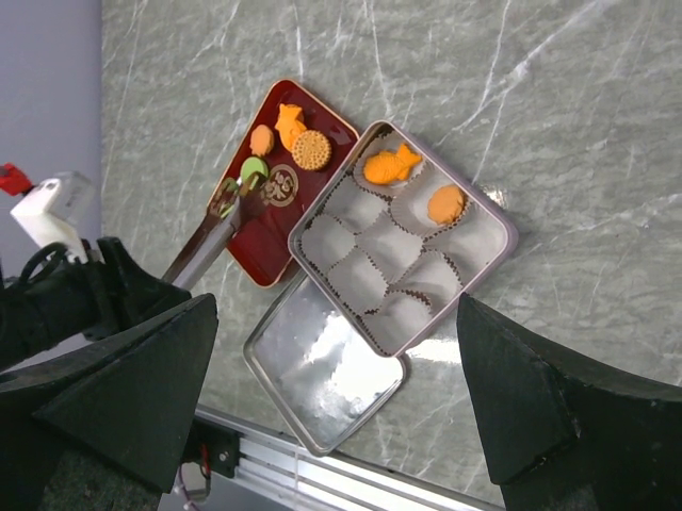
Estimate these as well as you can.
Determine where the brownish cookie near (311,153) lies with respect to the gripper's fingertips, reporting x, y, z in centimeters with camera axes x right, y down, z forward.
(-3.9, -13.8, 35.5)
